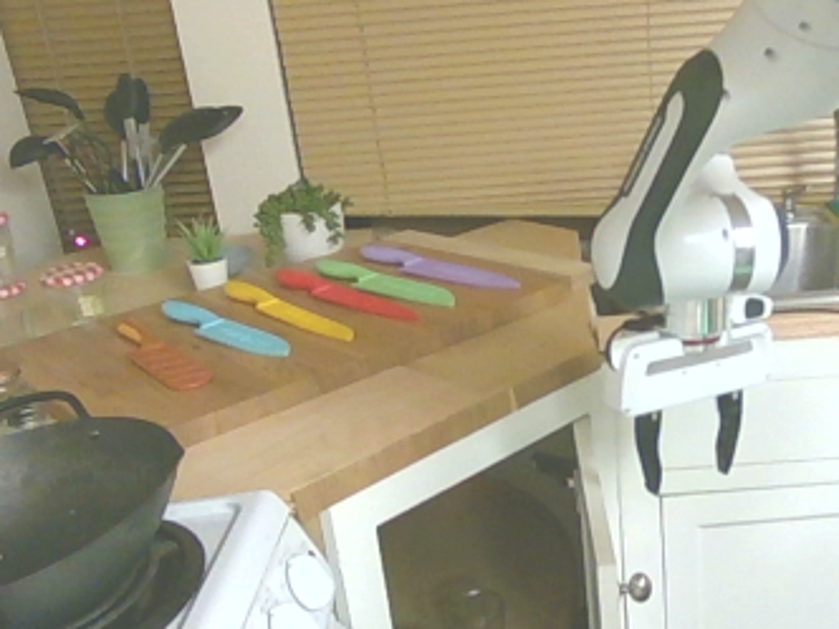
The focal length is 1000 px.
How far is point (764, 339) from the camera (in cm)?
106.7
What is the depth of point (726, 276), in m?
0.89
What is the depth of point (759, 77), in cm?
72.2
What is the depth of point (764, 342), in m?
1.07
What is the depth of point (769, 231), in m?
0.89
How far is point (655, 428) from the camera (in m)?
1.03
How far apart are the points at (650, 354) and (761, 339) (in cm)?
14.3
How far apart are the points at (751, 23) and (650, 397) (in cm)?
40.7
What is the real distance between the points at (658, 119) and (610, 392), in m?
0.31
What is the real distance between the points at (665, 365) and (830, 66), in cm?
38.4
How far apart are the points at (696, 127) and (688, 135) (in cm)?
0.9
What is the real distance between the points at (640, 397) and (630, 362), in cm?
4.1
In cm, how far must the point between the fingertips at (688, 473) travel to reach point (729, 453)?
5.0
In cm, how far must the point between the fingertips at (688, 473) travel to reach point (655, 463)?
6.0
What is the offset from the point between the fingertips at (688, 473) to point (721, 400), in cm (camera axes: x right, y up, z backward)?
3.5, 8.0, 0.6
